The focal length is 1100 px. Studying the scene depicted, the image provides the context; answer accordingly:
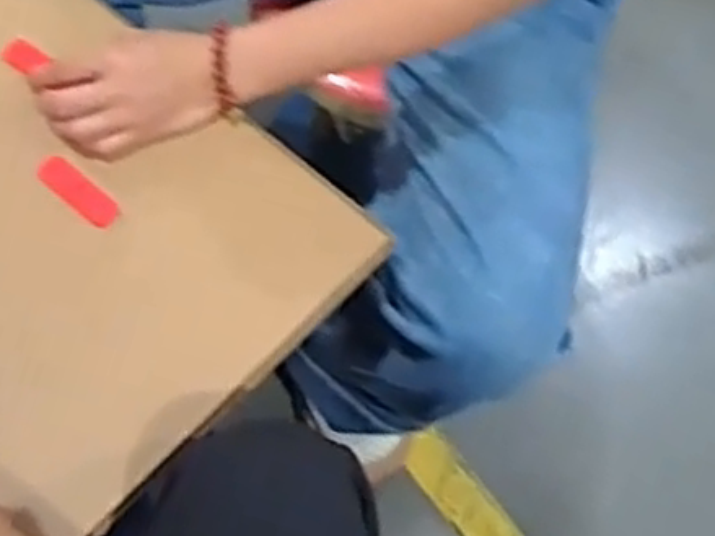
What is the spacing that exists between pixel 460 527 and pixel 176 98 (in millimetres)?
544

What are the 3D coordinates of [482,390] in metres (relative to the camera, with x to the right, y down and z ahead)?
(0.081, 0.080, 0.743)

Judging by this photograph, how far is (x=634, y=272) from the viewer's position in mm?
1203

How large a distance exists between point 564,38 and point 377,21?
0.167 metres

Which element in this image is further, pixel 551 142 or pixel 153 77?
pixel 551 142

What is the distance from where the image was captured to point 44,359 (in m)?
0.650

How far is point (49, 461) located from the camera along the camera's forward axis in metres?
0.622

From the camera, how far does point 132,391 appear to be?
2.134 feet

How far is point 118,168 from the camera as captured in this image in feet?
2.305

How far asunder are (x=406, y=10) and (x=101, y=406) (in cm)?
31.1

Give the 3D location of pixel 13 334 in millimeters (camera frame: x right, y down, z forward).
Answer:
(-209, 41, 653)

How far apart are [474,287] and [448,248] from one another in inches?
1.38

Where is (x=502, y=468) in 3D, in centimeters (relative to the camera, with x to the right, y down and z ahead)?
(14.5, 20.3, 115.6)

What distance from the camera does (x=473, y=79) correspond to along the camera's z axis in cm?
79.5

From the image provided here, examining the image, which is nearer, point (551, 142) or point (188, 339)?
point (188, 339)

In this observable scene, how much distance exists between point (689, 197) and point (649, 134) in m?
0.091

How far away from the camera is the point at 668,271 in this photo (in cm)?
120.5

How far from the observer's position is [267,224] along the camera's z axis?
698 millimetres

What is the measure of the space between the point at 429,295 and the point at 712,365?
0.540 meters

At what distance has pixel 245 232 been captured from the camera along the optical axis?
0.696m

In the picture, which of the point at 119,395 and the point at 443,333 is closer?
the point at 119,395
